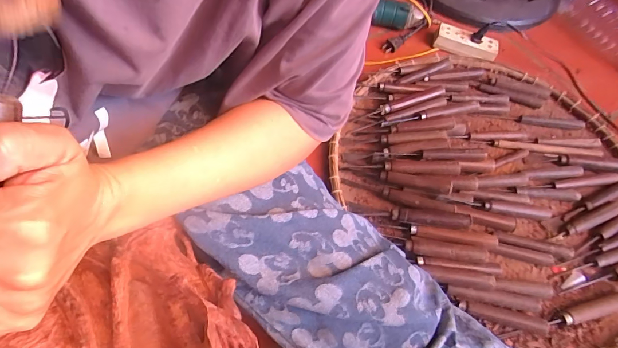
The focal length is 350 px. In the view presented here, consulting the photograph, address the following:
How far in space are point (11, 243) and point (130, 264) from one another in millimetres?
121

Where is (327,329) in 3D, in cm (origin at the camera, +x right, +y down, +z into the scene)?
(1.7, 14.5, 32.5)

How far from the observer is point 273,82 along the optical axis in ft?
0.904

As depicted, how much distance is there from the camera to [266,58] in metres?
0.258

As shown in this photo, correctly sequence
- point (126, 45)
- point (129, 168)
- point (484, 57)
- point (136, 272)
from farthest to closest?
point (484, 57) > point (136, 272) > point (129, 168) > point (126, 45)

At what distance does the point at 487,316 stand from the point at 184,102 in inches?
17.22

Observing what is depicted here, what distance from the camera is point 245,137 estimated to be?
0.894 feet

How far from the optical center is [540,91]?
656 millimetres

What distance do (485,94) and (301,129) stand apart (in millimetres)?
504

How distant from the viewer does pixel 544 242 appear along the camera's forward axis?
506 mm

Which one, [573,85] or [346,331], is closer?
[346,331]

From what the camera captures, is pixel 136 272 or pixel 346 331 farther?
pixel 346 331

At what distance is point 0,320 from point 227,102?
0.679 feet

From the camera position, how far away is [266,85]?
0.281m

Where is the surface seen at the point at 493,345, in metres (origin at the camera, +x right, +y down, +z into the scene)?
(0.182, 0.169, 0.348)

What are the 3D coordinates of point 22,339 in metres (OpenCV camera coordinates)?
(-0.168, 0.096, 0.201)

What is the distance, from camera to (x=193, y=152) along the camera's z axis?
9.89 inches

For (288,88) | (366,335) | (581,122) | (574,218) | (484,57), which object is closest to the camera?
(288,88)

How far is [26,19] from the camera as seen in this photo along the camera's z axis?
0.437 feet

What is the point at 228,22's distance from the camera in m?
0.219

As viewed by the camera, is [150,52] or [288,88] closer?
[150,52]

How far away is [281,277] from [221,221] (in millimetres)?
74

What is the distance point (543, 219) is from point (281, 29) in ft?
1.680
